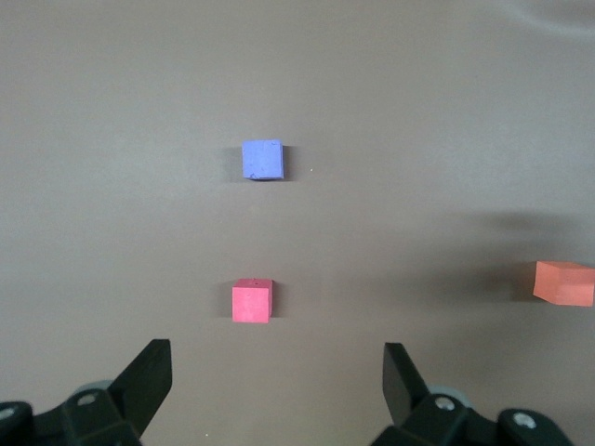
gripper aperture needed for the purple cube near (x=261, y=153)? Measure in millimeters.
62 millimetres

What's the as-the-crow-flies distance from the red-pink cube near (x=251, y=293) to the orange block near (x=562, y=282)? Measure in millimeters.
506 millimetres

